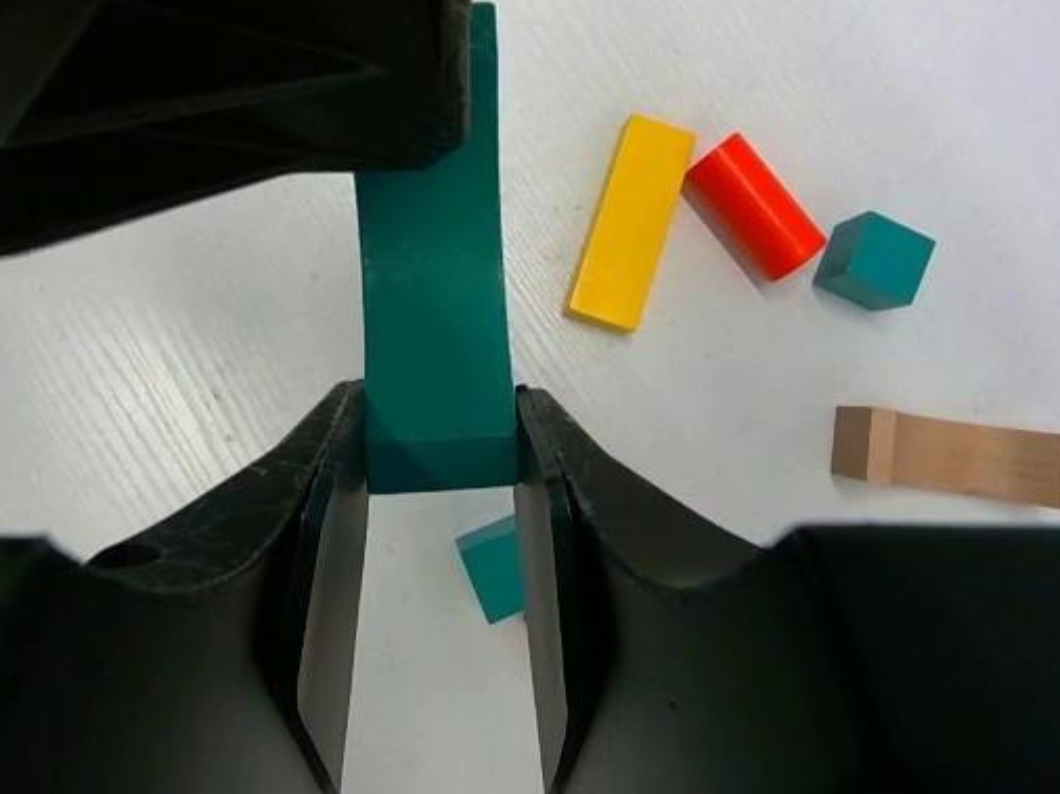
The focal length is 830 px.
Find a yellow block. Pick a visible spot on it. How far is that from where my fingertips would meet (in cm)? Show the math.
Where the fingertips would meet: at (441, 403), depth: about 14.9 cm
Yellow block: at (650, 164), depth: about 29.2 cm
Ahead = object depth - fingertip depth = 29.2 - 14.9 = 14.3 cm
Right of the fingertips: about 7.4 cm
Down from the fingertips: about -6.4 cm
Straight-line distance = sqrt(ahead^2 + right^2 + down^2) = sqrt(14.3^2 + 7.4^2 + (-6.4)^2) = 17.3 cm
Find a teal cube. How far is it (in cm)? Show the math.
Location: (874, 260)
Edges: (856, 302), (894, 222)
Size in the image = sqrt((894 - 856)^2 + (302 - 222)^2) = 89 px
True size: about 3.0 cm
Depth = focal length * true size / size in the image = 830 * 3.0 / 89 = 28.0 cm
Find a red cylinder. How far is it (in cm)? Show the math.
Location: (734, 181)
Edges: (710, 153), (801, 263)
Size in the image = sqrt((801 - 710)^2 + (263 - 153)^2) = 143 px
True size: about 4.8 cm
Depth = focal length * true size / size in the image = 830 * 4.8 / 143 = 27.9 cm
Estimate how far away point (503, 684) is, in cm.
28.0
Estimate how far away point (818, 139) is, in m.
0.307
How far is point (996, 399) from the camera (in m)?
0.297
